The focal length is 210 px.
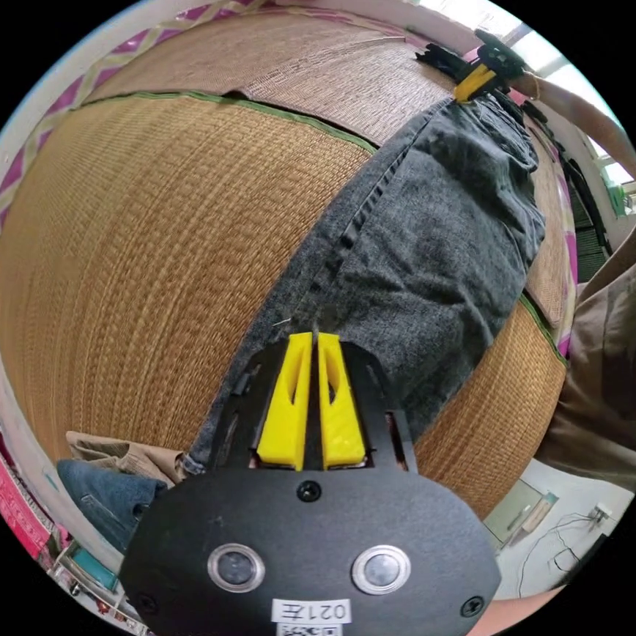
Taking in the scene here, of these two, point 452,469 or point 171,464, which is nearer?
point 171,464

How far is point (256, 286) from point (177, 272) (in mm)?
114

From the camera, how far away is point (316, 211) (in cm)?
25.2

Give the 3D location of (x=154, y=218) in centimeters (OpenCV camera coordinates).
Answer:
(-24.2, -15.2, 23.0)

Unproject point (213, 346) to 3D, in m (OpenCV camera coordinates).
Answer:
(-0.131, 0.035, 0.238)

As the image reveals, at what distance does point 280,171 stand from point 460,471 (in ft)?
1.992

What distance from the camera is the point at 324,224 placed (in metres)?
0.240

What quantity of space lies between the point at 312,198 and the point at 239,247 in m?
0.114

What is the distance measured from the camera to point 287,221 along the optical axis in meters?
0.247

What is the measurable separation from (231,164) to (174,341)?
0.263 meters

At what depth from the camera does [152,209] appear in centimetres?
23.0

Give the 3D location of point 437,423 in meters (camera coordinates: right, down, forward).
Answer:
(0.191, 0.164, 0.268)

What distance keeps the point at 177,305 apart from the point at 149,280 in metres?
0.063

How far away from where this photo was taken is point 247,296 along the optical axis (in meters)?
0.242

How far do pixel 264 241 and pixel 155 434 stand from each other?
32.7 cm

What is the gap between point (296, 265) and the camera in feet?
0.774

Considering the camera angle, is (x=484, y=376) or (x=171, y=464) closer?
(x=171, y=464)

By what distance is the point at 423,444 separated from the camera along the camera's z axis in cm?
26.5

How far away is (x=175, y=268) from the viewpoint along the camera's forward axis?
0.234 m

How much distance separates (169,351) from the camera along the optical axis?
0.233m
